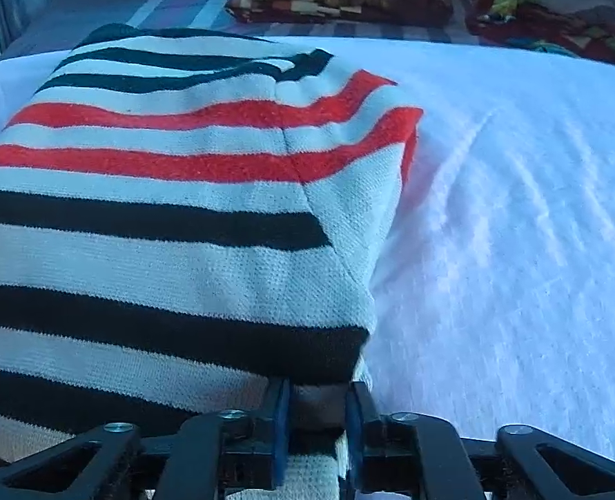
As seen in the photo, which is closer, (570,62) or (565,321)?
(565,321)

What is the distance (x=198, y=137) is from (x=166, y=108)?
0.118 ft

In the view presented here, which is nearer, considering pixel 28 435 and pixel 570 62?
pixel 28 435

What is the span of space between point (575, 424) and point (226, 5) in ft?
4.271

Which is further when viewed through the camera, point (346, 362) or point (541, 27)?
point (541, 27)

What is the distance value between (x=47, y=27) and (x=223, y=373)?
1483 millimetres

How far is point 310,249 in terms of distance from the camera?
0.584 ft

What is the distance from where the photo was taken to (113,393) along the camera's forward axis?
154 millimetres

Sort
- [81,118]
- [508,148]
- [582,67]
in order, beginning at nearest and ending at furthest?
[81,118] < [508,148] < [582,67]

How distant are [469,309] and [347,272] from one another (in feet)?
0.215

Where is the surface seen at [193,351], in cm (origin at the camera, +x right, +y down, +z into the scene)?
(-3.7, 3.3, 16.1)

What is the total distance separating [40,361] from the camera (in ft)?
0.525

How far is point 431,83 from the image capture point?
33.5cm

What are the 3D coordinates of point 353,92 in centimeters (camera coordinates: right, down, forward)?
(2.4, -8.1, 25.5)

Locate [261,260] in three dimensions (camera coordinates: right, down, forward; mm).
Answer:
(-16, 3, 177)

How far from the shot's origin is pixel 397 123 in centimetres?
23.4

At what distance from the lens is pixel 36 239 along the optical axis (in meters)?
0.187

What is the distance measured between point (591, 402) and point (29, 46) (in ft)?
4.784

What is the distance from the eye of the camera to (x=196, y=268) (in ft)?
0.581

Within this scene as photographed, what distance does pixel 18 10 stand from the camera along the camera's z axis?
1498 mm

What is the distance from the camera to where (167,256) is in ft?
0.593

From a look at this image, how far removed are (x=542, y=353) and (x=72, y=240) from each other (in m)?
0.192

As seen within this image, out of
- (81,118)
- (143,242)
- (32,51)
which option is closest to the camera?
(143,242)
